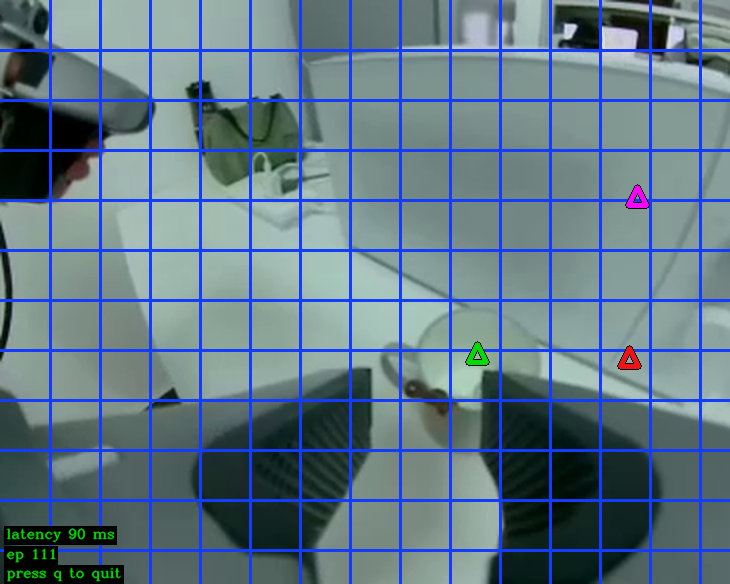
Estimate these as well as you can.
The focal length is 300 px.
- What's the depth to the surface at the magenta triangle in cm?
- 12.7 cm
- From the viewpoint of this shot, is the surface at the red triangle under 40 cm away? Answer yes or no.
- yes
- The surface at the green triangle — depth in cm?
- 19.2 cm
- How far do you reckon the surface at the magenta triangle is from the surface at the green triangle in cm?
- 14.3 cm
